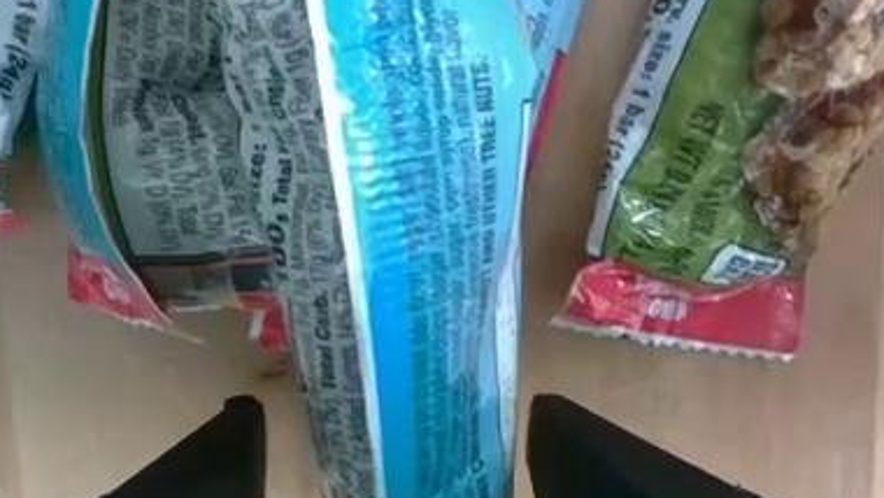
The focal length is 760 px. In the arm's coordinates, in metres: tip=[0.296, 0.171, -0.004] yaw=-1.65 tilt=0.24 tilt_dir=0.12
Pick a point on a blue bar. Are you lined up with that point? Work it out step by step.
Blue bar: at (403, 292)
Spot straight below the gripper: (417, 435)
Offset right in the image ≈ -0.003 m
Offset up in the image ≈ 0.025 m
Image right, in the arm's axes = (cos(yaw), sin(yaw)) = (cos(-1.65), sin(-1.65)) = (-0.079, -0.997)
Image up, in the arm's axes = (-sin(yaw), cos(yaw)) = (0.997, -0.079)
Move = offset right · image right + offset up · image up = -0.003 · (-0.079, -0.997) + 0.025 · (0.997, -0.079) = (0.025, 0.001) m
New position = tip + move = (0.296, 0.171) + (0.025, 0.001) = (0.321, 0.172) m
Distance to move = √(0.025² + 0.001²) = 0.025 m
Lined up (within 0.02 m)? 0.025 ≥ 0.02, so no
